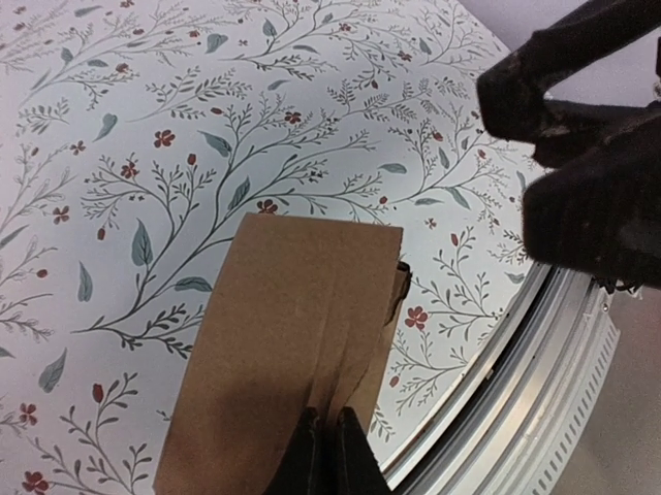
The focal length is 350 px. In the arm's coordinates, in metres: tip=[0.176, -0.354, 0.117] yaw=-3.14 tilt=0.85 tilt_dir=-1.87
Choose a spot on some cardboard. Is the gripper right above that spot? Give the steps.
Cardboard: at (296, 330)
Going straight down, the gripper lands at: (328, 424)
Gap right in the picture ~ -0.009 m
Gap up in the picture ~ 0.028 m
Picture right, in the arm's axes = (cos(yaw), sin(yaw)) = (cos(-3.14), sin(-3.14)) = (-1.000, -0.002)
Picture up, in the arm's axes = (-sin(yaw), cos(yaw)) = (0.002, -1.000)
Move = gap right * picture right + gap up * picture up = -0.009 * (-1.000, -0.002) + 0.028 * (0.002, -1.000) = (0.009, -0.028) m
Target = tip + move = (0.176, -0.354) + (0.009, -0.028) = (0.185, -0.382) m
Distance to move = sqrt(0.009**2 + (-0.028)**2) = 0.029 m
Lined up (within 0.02 m)? 0.029 >= 0.02, so no
